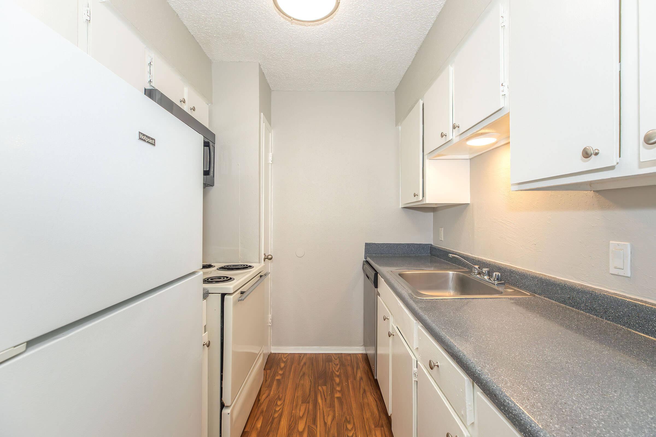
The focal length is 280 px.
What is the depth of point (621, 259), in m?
0.913
